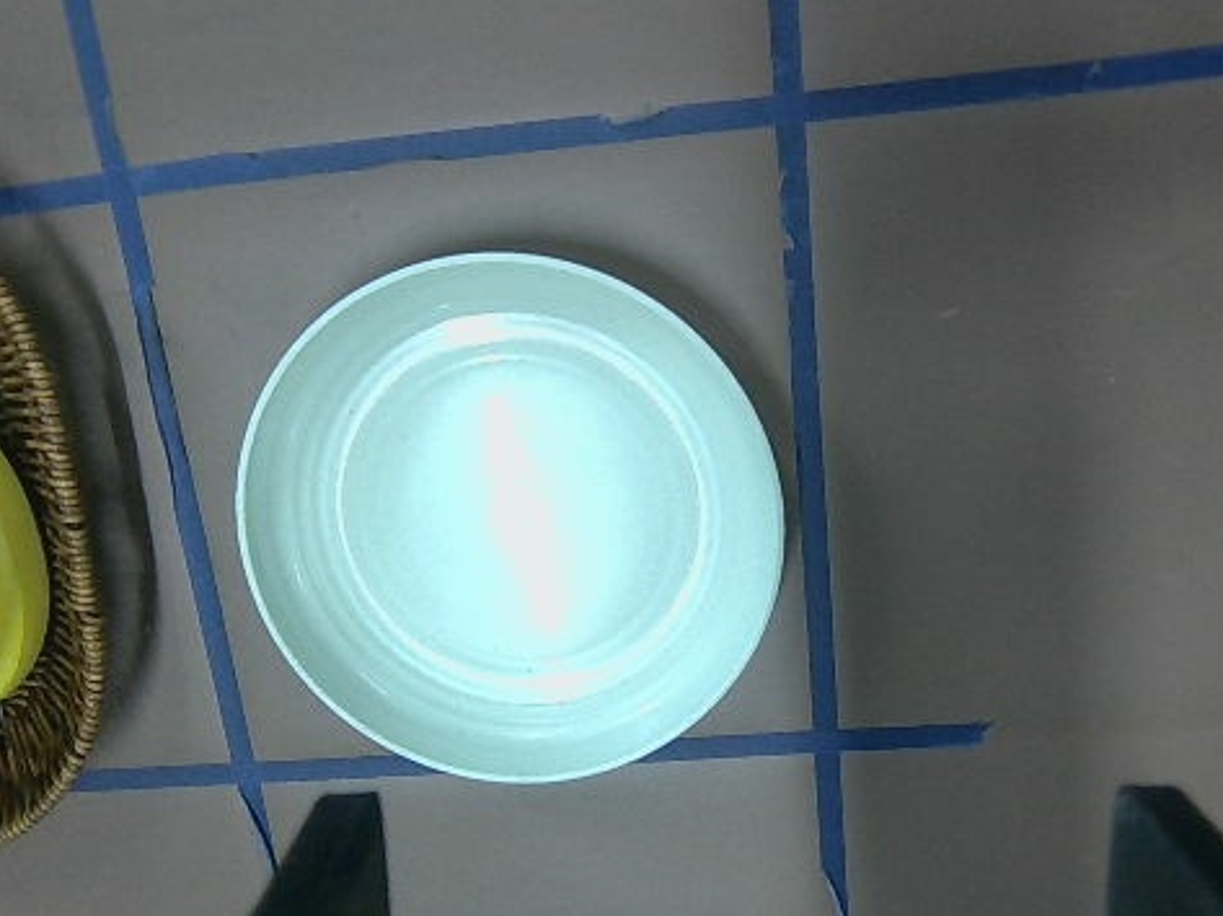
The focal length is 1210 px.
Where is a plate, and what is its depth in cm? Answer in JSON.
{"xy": [510, 495], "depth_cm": 44.5}
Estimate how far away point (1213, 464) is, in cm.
43.1
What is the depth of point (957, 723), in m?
0.468
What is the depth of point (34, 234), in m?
0.438
